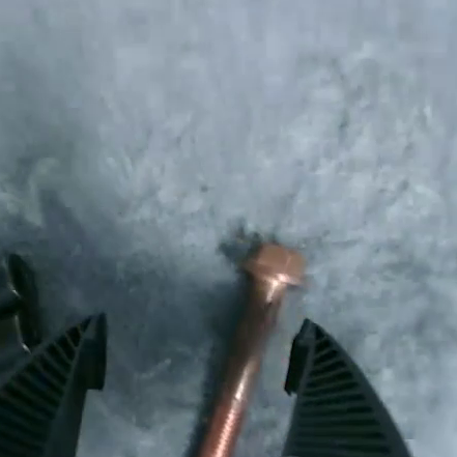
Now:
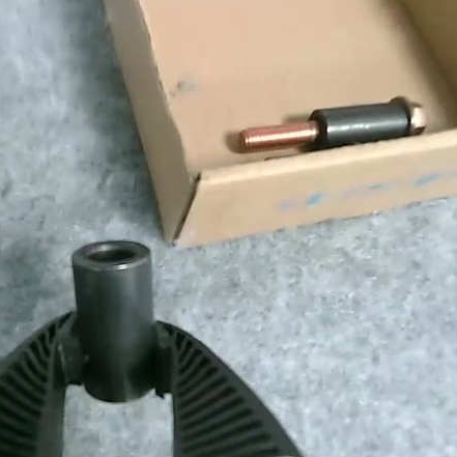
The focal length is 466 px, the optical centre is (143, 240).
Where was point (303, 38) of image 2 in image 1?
out of view
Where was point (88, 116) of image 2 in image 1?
out of view
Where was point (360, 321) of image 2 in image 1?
out of view
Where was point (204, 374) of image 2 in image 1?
on the gripper
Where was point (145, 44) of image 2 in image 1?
out of view
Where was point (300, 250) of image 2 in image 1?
out of view
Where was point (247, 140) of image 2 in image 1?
out of view
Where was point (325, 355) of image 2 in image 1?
out of view
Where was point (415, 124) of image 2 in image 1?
out of view
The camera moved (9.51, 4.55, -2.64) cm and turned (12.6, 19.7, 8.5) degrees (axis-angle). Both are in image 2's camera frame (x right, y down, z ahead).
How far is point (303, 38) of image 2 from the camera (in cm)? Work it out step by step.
Match in image 1: out of view, so can't triangulate
Estimated depth ~ 21.9 cm
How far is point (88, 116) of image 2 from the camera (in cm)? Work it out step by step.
Match in image 1: out of view, so can't triangulate
Estimated depth ~ 19.4 cm
